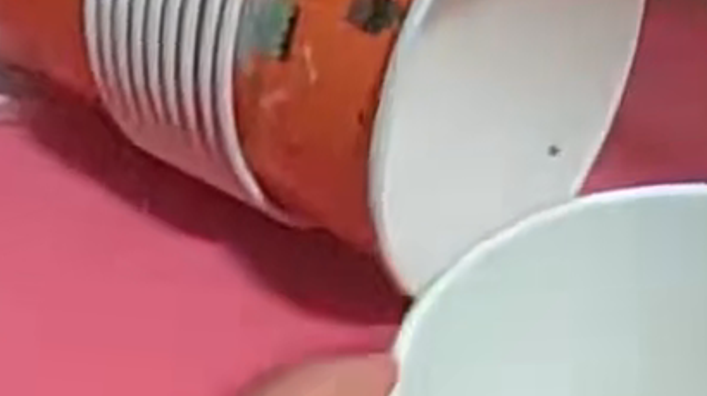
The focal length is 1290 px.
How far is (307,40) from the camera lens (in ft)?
1.324

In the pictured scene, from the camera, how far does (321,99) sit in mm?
402

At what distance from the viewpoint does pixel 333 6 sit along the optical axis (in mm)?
398

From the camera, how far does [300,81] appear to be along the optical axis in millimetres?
407

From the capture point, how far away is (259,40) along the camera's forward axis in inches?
16.28

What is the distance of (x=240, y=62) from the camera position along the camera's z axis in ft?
1.378

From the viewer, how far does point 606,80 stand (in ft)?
1.676

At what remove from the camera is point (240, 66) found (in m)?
0.420

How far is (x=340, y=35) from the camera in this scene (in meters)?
0.395
